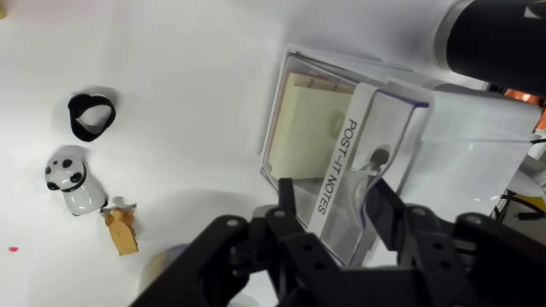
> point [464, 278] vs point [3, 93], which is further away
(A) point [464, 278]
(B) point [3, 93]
B
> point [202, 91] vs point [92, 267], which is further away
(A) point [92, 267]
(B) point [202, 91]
A
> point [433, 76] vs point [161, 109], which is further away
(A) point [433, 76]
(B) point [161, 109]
A
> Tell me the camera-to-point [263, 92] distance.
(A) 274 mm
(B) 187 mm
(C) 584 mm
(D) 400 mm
A
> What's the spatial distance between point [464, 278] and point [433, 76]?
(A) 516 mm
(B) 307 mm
B
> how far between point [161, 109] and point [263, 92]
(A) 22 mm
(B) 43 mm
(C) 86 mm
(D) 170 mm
C
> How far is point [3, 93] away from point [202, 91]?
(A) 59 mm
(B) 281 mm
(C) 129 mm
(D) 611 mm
C
